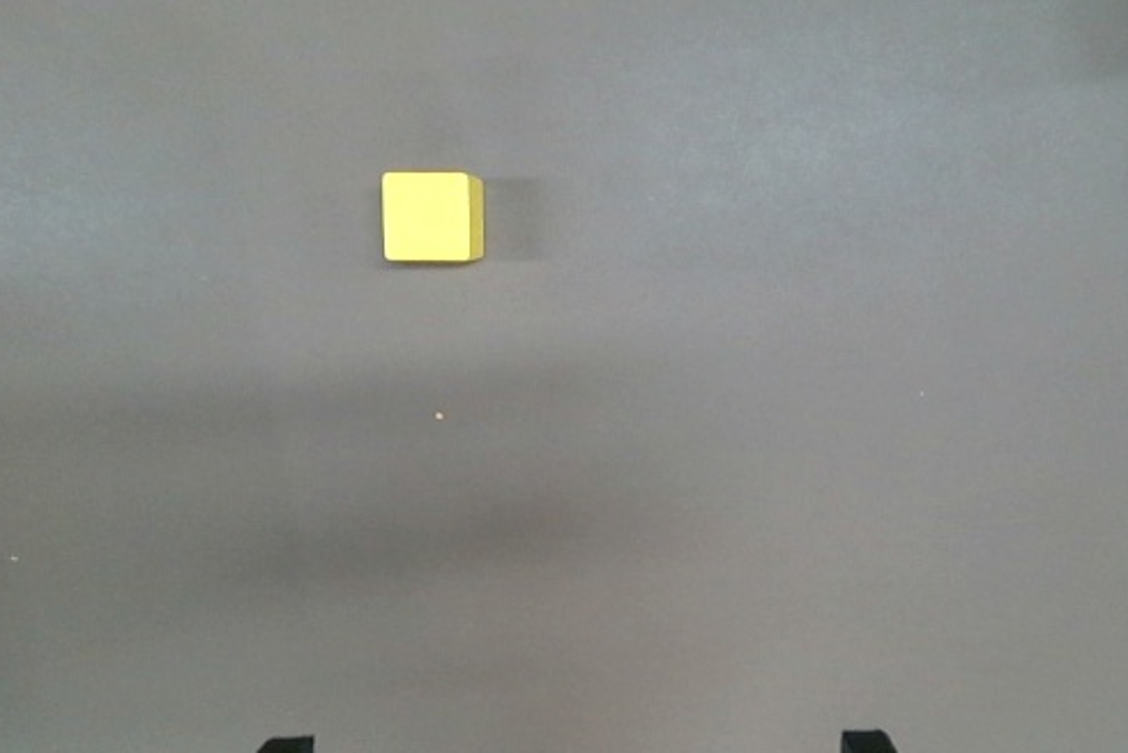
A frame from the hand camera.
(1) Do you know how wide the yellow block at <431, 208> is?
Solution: Somewhere near 5.6 cm.
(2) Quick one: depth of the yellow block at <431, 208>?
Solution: About 50.4 cm from the camera.
